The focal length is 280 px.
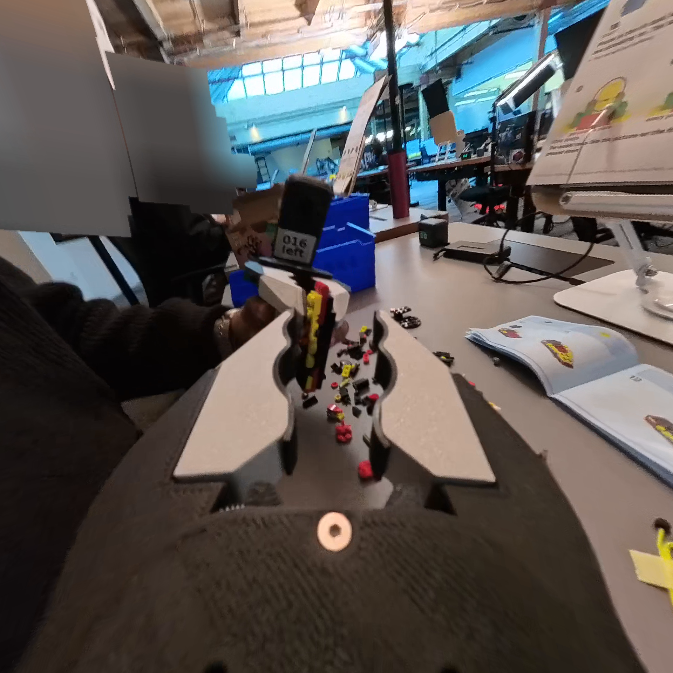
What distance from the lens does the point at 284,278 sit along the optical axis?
0.204 meters

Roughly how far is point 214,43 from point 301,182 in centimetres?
667.2

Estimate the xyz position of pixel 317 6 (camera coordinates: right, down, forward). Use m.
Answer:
(-0.300, -5.183, 4.430)

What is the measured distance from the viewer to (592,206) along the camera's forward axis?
1.014 ft

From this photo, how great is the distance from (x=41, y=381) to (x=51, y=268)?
431.5 centimetres

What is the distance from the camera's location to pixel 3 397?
19.0cm

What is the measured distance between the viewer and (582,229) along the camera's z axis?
6.370ft

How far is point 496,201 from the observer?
2.207m

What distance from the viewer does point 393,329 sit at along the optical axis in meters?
0.115

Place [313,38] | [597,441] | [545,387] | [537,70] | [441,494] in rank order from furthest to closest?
[313,38] → [537,70] → [545,387] → [597,441] → [441,494]

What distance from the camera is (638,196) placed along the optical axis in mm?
269

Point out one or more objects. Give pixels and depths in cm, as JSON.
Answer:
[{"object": "open instruction booklet", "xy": [582, 367], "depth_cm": 27.3}]

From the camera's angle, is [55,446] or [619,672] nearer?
[619,672]

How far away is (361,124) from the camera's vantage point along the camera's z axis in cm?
120.7

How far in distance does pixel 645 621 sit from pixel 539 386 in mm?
174

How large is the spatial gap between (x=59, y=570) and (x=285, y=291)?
8.31 inches

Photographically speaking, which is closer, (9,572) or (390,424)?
(390,424)

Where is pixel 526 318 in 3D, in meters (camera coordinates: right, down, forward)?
(0.259, -0.025, 0.384)
